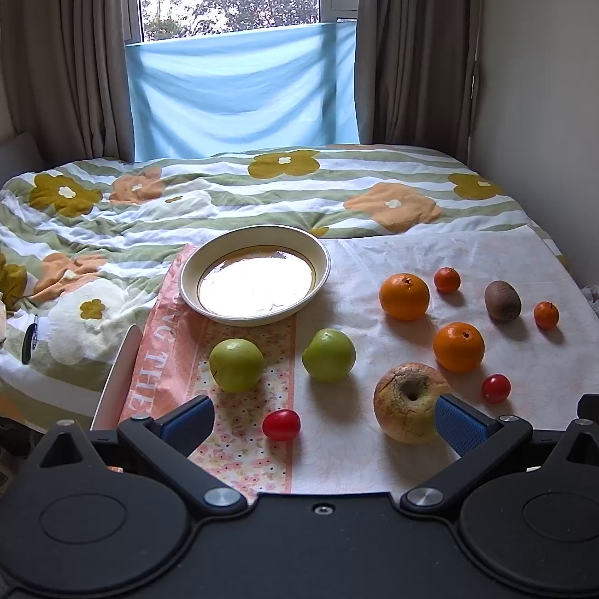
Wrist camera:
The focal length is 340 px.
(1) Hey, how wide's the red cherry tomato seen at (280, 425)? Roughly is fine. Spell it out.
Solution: Three centimetres
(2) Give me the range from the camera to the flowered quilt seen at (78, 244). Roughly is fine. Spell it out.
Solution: Eighty-eight centimetres
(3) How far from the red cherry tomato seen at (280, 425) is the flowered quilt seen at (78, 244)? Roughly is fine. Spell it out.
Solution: One hundred one centimetres
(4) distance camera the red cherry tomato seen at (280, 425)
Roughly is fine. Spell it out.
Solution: Thirty centimetres
